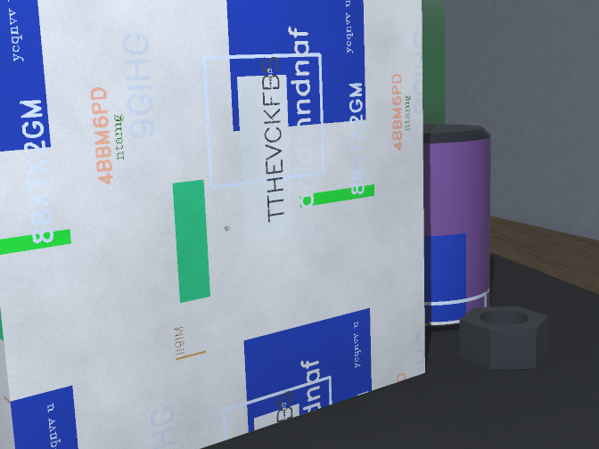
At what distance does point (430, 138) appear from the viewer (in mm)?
449

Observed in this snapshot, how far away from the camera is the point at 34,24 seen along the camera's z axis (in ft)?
0.907

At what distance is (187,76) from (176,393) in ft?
0.393

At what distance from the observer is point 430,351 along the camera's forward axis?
43.9 centimetres

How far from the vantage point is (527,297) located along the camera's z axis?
20.84 inches

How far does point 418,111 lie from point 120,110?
144 millimetres

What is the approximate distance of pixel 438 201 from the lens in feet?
1.487

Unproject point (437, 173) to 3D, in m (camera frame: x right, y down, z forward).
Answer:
(0.073, -0.027, 0.451)

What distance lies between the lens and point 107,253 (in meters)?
0.302

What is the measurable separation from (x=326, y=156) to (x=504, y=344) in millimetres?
133

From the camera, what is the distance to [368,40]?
360 mm

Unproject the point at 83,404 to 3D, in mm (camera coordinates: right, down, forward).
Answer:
(-77, 64, 304)

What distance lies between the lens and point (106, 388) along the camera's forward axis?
1.012ft

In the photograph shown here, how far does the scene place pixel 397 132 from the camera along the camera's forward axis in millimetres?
376

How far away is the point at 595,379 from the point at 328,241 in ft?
0.475

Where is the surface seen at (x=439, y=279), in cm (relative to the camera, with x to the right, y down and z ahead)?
(7.6, 3.0, 46.1)

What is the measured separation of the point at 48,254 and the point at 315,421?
0.447ft

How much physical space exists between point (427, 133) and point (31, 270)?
0.780ft
